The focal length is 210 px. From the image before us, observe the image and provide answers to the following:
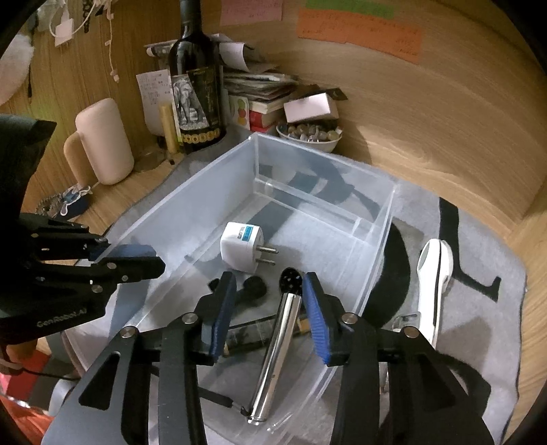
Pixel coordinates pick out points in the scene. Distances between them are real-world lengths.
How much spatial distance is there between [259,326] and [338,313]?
0.085 m

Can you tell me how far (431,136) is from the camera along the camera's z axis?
10.09 inches

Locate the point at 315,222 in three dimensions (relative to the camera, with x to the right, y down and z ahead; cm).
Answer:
(4.7, 0.0, 23.7)

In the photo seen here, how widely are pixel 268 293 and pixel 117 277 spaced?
0.407ft

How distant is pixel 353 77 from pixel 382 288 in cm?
31.8

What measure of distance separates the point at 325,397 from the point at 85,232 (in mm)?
234

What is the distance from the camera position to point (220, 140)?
0.304 m

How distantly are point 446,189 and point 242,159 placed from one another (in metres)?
0.356

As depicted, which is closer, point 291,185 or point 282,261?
point 282,261

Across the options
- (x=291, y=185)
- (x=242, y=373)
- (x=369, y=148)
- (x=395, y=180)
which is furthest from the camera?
(x=369, y=148)

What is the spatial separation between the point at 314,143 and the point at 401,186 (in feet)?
0.499

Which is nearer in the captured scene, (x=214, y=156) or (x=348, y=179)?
(x=348, y=179)

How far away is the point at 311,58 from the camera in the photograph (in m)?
0.283

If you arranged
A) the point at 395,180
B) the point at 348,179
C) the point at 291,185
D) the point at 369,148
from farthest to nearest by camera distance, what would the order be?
the point at 369,148
the point at 395,180
the point at 291,185
the point at 348,179

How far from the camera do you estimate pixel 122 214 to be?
24.1cm

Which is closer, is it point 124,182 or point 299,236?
point 299,236

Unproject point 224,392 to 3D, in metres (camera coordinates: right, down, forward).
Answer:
(-0.036, 0.128, 0.119)

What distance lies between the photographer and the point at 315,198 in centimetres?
23.7

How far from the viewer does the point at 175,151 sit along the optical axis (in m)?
0.363

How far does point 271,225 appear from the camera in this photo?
0.232 m

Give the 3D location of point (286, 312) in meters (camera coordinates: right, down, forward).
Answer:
(0.010, 0.063, 0.140)

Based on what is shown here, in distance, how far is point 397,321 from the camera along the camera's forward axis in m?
0.158

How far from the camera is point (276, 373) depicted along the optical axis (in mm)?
118
